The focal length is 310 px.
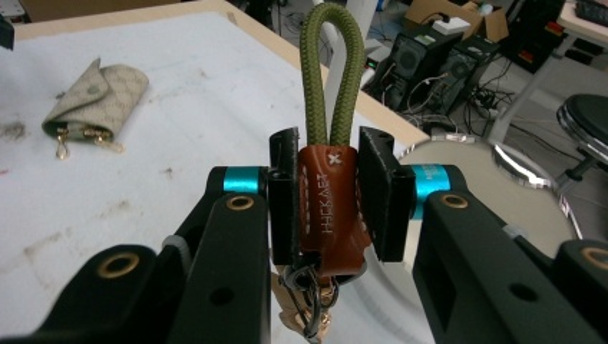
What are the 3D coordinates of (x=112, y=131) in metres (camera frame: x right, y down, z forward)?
(-0.185, -0.039, 0.301)

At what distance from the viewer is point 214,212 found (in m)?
0.071

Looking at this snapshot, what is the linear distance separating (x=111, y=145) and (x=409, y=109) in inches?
61.70

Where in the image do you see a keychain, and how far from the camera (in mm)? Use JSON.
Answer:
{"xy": [326, 208], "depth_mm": 99}

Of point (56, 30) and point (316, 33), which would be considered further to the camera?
point (56, 30)

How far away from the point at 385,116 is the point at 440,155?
21.2 cm

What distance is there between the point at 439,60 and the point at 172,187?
1.564 metres

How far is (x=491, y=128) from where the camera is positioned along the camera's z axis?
168.2 centimetres

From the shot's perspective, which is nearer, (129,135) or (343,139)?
(343,139)

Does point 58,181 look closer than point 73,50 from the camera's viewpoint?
Yes

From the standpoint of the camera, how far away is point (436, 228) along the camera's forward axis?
0.070 metres

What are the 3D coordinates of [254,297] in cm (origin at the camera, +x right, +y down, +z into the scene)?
(-0.8, 2.0, 5.0)

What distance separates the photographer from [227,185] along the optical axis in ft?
0.291

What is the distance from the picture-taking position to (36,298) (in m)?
0.209

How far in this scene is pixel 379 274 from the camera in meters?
0.249

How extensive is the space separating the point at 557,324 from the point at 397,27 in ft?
8.823

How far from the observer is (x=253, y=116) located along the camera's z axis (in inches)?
14.86

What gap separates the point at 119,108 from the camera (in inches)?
12.56
